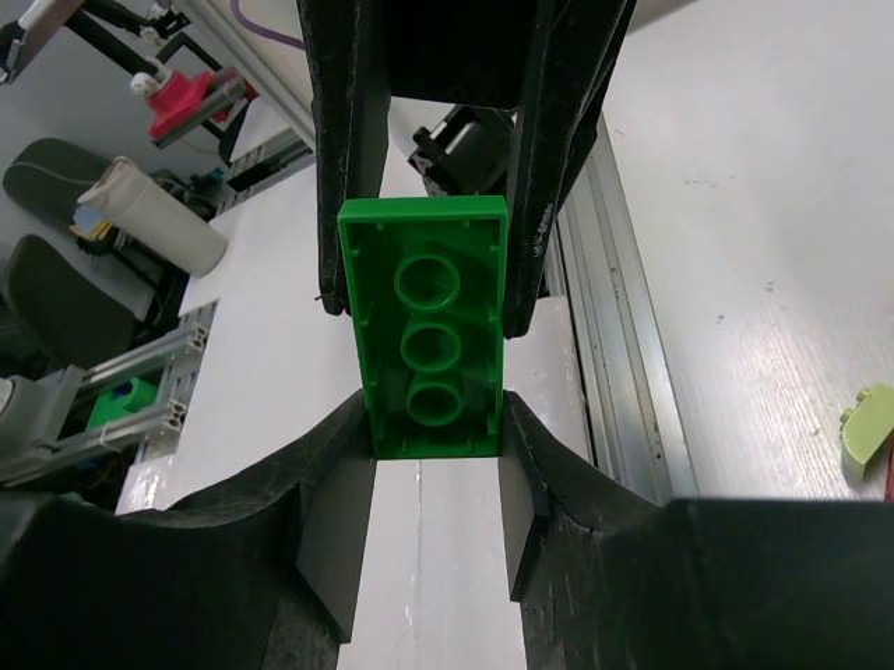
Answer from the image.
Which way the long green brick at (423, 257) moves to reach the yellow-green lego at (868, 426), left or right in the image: right.
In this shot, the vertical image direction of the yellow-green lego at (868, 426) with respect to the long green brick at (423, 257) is down.
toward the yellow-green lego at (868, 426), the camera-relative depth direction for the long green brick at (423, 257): farther
